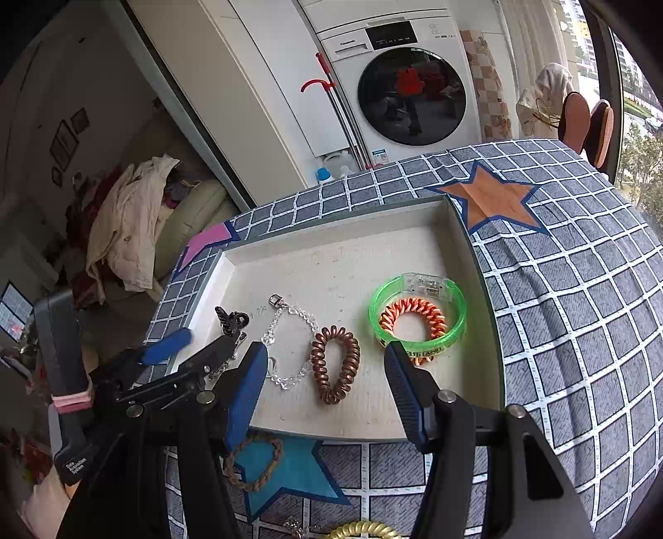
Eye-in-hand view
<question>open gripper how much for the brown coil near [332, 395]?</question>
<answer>About 3.5 cm.</answer>
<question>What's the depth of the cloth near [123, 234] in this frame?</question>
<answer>About 82.2 cm.</answer>
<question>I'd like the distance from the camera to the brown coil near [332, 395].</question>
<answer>About 16.9 cm.</answer>
